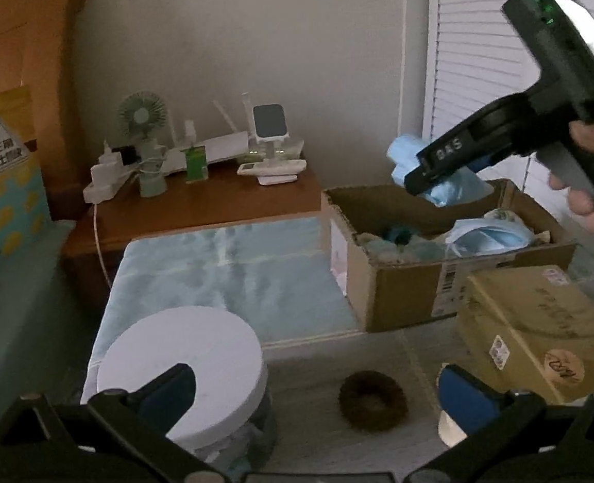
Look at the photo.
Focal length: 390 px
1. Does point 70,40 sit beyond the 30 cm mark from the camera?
yes
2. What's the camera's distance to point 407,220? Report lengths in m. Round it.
around 0.40 m
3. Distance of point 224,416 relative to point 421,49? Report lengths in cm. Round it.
around 99 cm
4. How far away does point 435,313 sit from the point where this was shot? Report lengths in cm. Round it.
around 30 cm
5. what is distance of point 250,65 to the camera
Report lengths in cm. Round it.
around 87 cm
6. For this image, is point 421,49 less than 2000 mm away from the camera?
yes
